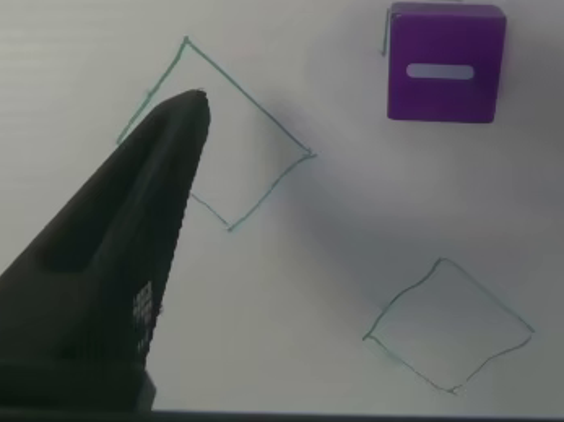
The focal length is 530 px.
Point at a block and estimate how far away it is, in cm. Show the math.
Location: (447, 36)
Endpoints: (390, 63), (499, 63)
Span in the image = 499 - 390 = 109 px
Real span ≈ 2.8 cm
Distance from the camera = focal length * real span / span in the image = 530 * 2.8 / 109 = 13.6 cm
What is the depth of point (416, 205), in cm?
17.5
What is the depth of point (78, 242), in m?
0.081
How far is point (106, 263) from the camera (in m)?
0.076
